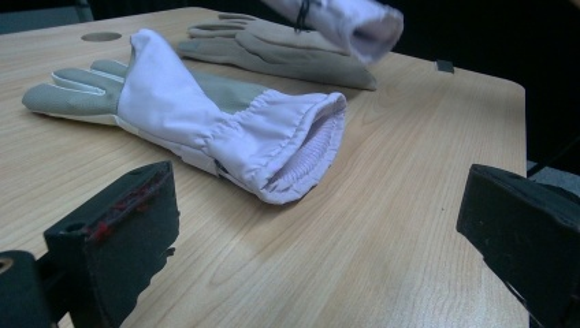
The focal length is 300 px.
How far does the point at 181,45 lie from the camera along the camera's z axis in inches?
14.50

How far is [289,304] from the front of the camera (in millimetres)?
131

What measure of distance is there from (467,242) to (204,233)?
0.478 ft

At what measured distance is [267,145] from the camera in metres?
0.173

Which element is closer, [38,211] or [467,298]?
[467,298]

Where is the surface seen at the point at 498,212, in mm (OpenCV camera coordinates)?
(54, 12, 76)

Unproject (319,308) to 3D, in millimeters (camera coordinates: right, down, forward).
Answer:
(13, 64, 131)

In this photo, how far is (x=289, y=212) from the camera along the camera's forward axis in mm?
175

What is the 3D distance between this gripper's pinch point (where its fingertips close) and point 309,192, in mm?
77

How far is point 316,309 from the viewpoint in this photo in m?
0.130

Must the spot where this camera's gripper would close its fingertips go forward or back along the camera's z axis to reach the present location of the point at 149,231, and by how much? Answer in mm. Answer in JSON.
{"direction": "back", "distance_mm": 41}

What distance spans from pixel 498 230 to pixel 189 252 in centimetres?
13.0

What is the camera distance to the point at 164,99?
0.658 ft

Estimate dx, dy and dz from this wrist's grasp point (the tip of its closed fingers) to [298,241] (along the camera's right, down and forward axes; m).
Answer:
(-0.005, 0.034, 0.045)

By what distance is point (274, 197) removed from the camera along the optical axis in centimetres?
16.3

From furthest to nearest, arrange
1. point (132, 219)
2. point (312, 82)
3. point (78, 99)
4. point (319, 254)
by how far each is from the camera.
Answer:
point (312, 82), point (78, 99), point (319, 254), point (132, 219)

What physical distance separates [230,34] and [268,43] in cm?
7.2

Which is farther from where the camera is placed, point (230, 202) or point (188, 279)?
point (230, 202)

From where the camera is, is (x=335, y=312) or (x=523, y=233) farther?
(x=335, y=312)

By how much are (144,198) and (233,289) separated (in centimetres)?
8.1

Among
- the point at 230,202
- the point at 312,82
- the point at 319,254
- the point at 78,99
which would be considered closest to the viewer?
the point at 319,254

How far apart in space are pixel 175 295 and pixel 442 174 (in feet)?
0.621

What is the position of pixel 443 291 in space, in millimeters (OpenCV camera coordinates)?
(73, 61, 141)

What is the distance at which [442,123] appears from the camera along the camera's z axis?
0.278 m

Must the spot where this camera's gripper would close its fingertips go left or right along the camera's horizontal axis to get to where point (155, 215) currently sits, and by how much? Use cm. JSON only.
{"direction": "left", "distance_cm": 4.3}

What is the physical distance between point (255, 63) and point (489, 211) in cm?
32.3

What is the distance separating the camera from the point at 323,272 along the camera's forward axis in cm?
14.5
